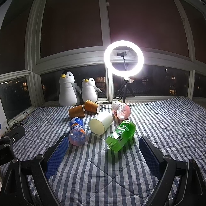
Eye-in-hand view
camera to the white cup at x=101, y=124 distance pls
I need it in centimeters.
The camera is 37.8 centimeters from the white cup at x=101, y=124.
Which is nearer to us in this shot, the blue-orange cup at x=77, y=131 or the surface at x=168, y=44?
That would be the blue-orange cup at x=77, y=131.
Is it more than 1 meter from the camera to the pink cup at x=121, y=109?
no
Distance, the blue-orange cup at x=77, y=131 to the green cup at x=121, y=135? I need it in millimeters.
153 millimeters
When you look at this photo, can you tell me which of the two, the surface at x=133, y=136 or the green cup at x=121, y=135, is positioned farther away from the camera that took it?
The surface at x=133, y=136 is further.
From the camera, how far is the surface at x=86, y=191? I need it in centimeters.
16.4 centimeters, roughly.
